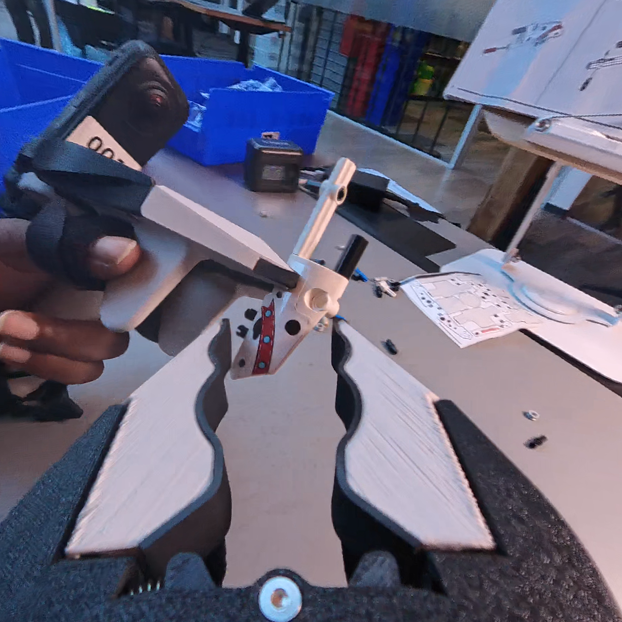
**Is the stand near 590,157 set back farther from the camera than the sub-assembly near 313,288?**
yes

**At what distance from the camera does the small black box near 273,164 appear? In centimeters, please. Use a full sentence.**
From where the picture was taken, the small black box near 273,164 is about 54.6 cm away.

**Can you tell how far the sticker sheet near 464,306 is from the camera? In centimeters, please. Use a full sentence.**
From the lens, the sticker sheet near 464,306 is about 40.7 cm away.

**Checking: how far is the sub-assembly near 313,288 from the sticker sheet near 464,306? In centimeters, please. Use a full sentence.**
The distance separating the sub-assembly near 313,288 and the sticker sheet near 464,306 is roughly 30.9 cm.

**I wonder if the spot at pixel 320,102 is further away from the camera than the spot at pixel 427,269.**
yes

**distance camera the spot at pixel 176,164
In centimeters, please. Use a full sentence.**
The camera sees the spot at pixel 176,164 at a depth of 58.0 cm.

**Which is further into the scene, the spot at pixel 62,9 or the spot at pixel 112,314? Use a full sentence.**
Looking at the spot at pixel 62,9 and the spot at pixel 112,314, the one further back is the spot at pixel 62,9.

